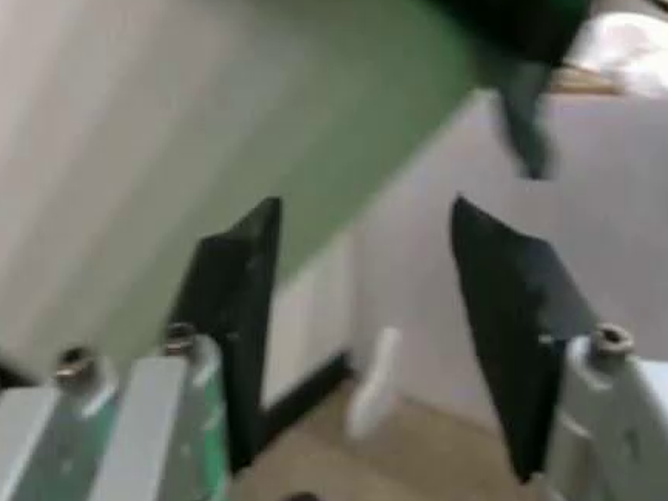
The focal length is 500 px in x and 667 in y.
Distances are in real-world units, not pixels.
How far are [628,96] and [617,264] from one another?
170 mm

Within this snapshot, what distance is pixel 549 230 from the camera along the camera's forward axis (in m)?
0.732

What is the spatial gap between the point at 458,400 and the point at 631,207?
1.178 feet

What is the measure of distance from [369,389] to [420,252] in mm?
201

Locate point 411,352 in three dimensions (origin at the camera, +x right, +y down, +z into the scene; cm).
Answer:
(13.9, 13.8, 91.0)

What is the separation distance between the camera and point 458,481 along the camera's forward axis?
740 mm

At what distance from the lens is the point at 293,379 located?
858 millimetres

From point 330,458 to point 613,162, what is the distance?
51.6 centimetres

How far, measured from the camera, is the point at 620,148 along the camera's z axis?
66.6cm

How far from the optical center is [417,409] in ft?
2.963

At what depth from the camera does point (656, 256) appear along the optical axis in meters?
0.662

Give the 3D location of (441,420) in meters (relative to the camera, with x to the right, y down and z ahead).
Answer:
(0.188, 0.221, 0.877)

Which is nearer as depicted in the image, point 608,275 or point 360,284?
point 608,275

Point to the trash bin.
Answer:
(145,111)

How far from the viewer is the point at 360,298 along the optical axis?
960 mm

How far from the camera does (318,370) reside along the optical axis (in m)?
0.924

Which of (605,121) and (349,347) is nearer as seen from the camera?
(605,121)
